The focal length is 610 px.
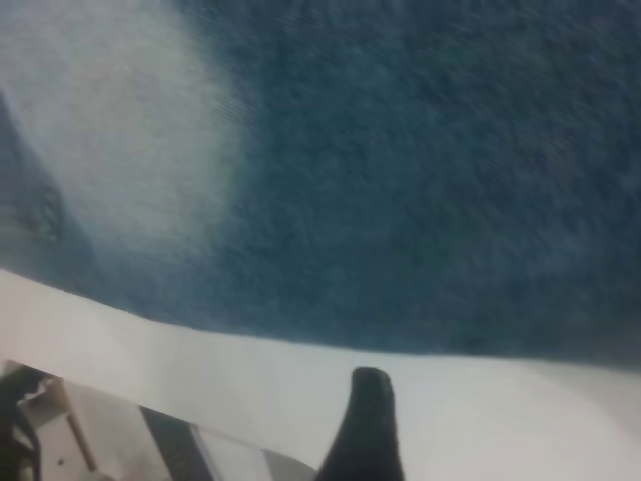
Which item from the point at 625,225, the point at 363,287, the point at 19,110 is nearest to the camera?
the point at 625,225

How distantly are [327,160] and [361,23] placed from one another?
36 mm

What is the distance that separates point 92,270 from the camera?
271 mm

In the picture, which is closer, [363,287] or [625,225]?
[625,225]

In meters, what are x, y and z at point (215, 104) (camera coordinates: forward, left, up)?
(0.178, 0.029, 0.041)

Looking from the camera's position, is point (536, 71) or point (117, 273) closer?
point (536, 71)

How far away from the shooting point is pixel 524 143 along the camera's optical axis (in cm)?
13.6

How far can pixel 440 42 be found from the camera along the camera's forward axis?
13.8 cm

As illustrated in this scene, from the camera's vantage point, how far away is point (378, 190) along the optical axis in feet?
0.528

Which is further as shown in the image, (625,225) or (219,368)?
(219,368)

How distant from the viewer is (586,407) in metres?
0.158

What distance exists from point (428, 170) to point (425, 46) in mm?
29

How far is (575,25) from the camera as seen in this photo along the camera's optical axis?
12.1cm

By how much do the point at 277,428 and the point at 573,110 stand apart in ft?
0.545

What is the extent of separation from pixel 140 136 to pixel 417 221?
102mm

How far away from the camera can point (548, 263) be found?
0.141 m

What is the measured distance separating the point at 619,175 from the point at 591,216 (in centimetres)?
1.0

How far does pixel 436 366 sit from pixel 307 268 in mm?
48

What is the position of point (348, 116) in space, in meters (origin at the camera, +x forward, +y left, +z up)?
(0.157, -0.008, 0.034)

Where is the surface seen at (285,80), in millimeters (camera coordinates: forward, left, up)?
(161, 8, 44)

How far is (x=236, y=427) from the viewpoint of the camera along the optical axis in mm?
262

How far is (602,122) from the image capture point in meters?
0.124

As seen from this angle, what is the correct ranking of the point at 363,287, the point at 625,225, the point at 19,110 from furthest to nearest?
the point at 19,110
the point at 363,287
the point at 625,225
